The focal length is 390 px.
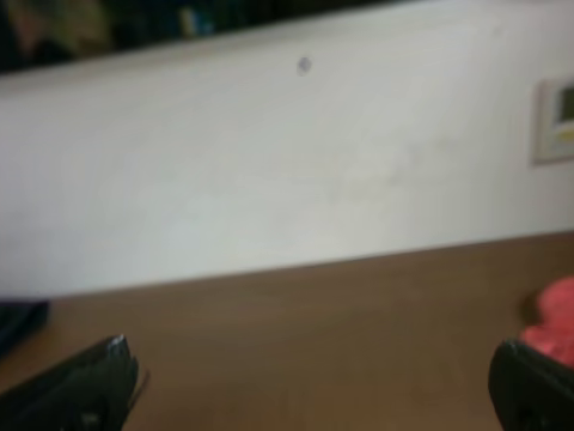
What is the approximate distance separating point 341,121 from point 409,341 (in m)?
0.330

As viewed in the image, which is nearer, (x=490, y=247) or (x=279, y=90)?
(x=279, y=90)

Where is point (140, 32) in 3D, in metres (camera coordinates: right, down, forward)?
(-0.207, -0.260, 0.562)

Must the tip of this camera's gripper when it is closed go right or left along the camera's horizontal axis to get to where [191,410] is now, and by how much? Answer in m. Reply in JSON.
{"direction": "left", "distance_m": 0.115}

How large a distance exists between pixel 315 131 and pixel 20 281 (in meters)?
0.628

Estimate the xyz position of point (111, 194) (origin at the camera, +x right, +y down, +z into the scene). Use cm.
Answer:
(-29.5, -3.5, 67.3)

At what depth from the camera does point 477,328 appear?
1.551 feet

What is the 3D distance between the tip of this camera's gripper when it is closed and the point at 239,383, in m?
0.420

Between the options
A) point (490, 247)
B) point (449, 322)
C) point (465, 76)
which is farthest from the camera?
point (490, 247)

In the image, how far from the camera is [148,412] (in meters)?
0.464

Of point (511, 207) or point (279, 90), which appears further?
point (511, 207)

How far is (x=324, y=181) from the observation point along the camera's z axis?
0.634 metres

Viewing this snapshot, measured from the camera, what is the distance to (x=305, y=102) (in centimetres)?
58.3

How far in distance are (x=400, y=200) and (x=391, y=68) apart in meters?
0.208

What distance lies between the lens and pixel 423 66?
0.546 m

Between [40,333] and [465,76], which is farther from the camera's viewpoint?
[40,333]

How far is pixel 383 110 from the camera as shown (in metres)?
0.577

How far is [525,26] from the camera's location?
0.512 meters

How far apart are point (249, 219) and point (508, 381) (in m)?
0.601

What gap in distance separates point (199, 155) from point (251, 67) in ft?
0.530

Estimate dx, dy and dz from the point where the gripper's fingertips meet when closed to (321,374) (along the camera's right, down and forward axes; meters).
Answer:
(0.035, 0.154, 0.366)

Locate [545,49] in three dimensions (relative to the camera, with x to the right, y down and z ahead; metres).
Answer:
(0.367, -0.235, 0.522)

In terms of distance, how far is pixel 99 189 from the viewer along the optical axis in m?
0.671

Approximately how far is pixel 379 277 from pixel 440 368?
0.202 m

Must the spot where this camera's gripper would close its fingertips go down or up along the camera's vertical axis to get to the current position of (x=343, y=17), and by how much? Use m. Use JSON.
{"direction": "up", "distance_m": 0.308}

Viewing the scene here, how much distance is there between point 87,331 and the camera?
25.32 inches

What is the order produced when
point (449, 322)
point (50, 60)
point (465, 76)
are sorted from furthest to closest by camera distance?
point (50, 60)
point (465, 76)
point (449, 322)
